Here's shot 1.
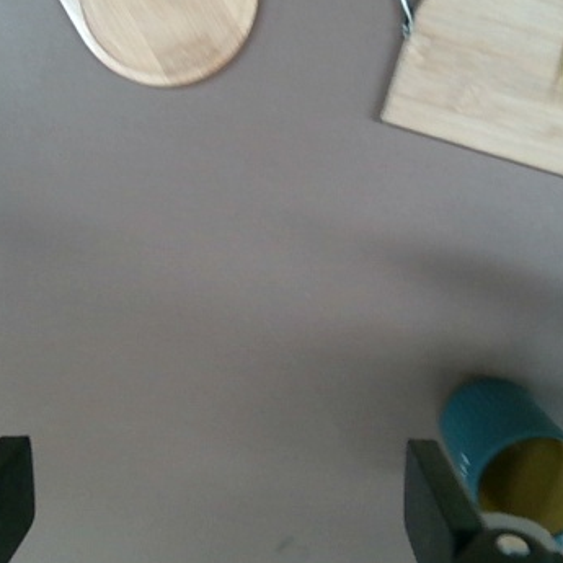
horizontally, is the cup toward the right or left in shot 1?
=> right
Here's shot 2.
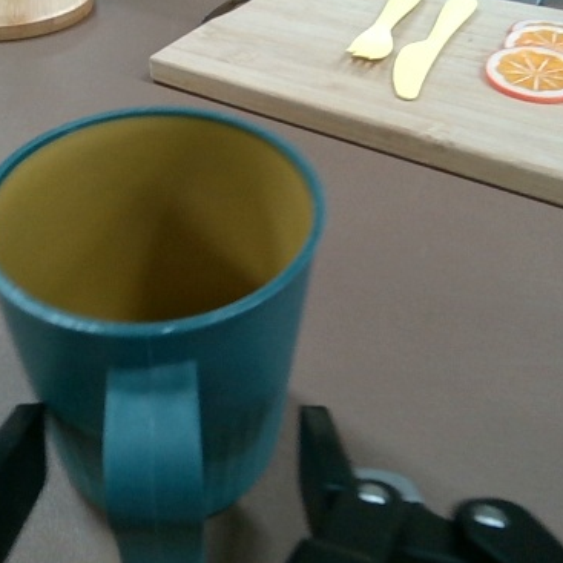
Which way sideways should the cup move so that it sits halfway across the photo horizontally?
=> right
